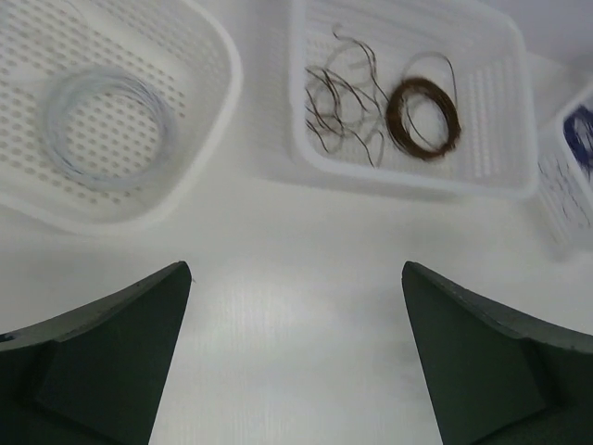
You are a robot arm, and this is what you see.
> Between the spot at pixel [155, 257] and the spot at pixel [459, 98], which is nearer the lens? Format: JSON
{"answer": "spot at pixel [155, 257]"}
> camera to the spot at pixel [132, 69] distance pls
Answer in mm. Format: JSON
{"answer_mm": 389}
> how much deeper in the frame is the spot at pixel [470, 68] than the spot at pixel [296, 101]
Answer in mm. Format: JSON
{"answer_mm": 201}
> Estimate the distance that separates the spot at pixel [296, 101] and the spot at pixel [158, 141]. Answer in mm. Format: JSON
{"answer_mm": 156}
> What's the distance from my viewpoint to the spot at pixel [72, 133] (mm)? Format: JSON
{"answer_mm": 358}
